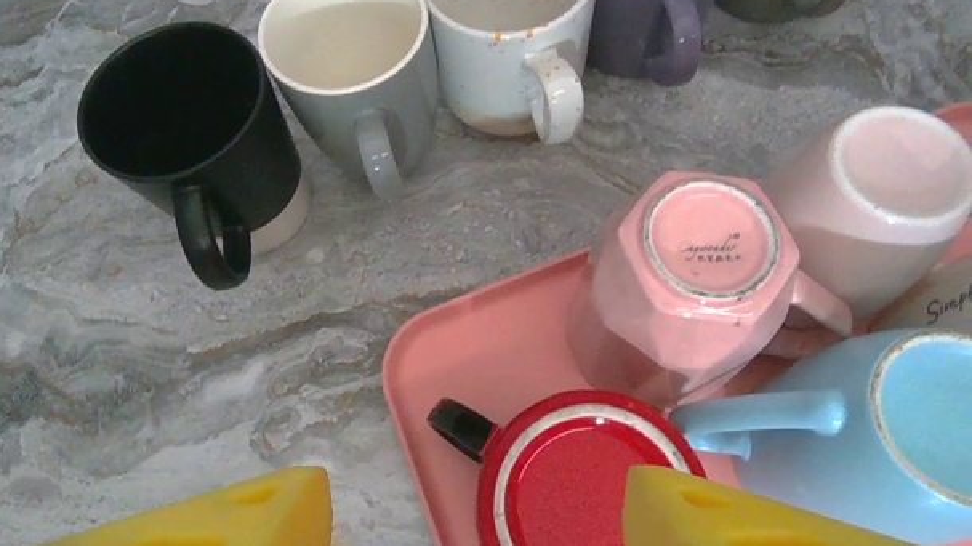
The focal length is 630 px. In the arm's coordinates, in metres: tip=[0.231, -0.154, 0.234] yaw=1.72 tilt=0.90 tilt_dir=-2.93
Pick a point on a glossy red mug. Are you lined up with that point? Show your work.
Glossy red mug: at (572, 513)
Spot straight below the gripper: (506, 539)
Error right in the image ≈ 0.023 m
Error up in the image ≈ 0.009 m
Image right, in the arm's axes = (cos(yaw), sin(yaw)) = (cos(1.72), sin(1.72)) = (-0.149, 0.989)
Image up, in the arm's axes = (-sin(yaw), cos(yaw)) = (-0.989, -0.149)
Move = error right * image right + error up * image up = 0.023 * (-0.149, 0.989) + 0.009 * (-0.989, -0.149) = (-0.012, 0.021) m
Target = tip + move = (0.231, -0.154) + (-0.012, 0.021) = (0.219, -0.133) m
Distance to move = sqrt((-0.012)^2 + 0.021^2) = 0.024 m
Lined up (within 0.02 m)? 0.024 >= 0.02, so no
